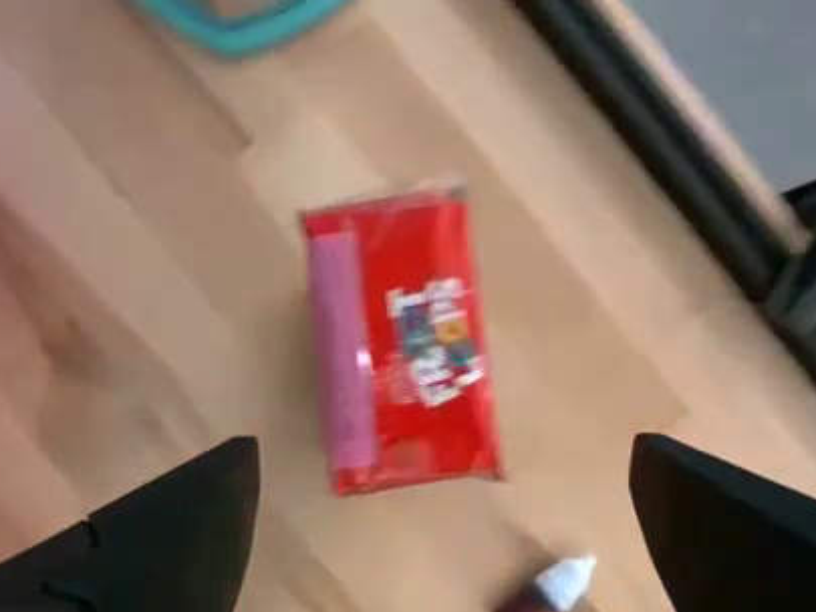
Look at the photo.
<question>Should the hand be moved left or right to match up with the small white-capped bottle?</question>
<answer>right</answer>
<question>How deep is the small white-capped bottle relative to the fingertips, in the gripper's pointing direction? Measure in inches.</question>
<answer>4.7</answer>
